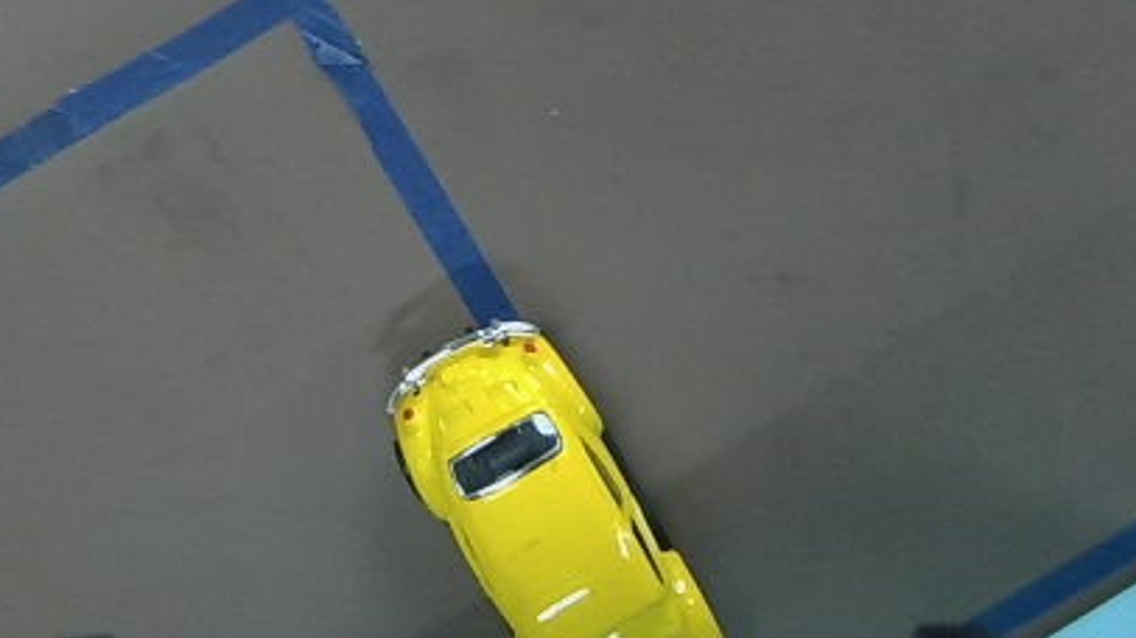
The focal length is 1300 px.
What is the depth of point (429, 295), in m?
0.322
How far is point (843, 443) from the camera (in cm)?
33.4
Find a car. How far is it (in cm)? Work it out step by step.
Location: (502, 449)
Edges: (476, 574), (627, 483)
Apparent size = sqrt((627 - 476)**2 + (574 - 483)**2) = 176 px
Real size ~ 4.2 cm
Distance from the camera = focal length * real size / apparent size = 1300 * 4.2 / 176 = 31.0 cm
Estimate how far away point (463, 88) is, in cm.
31.3
